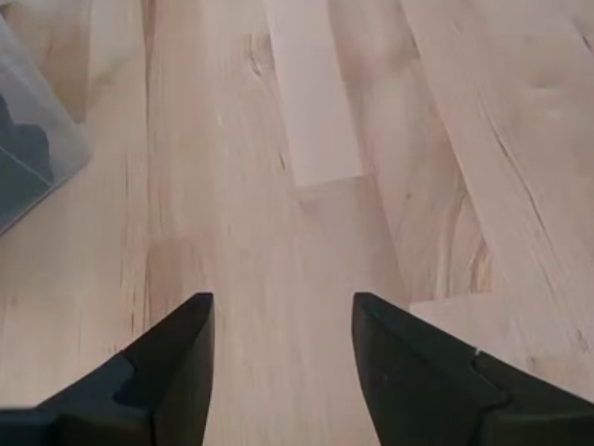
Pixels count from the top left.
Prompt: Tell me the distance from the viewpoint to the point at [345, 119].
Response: 12.0 in

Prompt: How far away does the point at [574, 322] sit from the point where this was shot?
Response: 9.4 in

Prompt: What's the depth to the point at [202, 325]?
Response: 3.4 in

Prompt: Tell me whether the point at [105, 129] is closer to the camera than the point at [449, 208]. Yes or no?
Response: No

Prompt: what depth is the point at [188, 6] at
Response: 14.4 in

